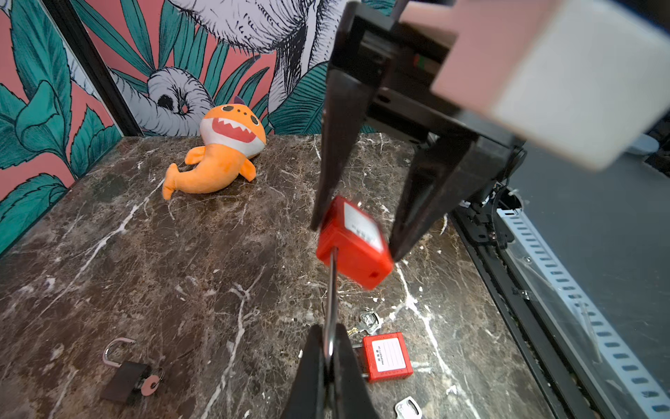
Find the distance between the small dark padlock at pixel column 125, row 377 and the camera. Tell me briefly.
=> Estimated at 24.4 cm.
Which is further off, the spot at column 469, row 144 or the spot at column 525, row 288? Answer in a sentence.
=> I'd go with the spot at column 525, row 288.
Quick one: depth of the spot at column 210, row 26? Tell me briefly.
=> Around 50.6 cm.
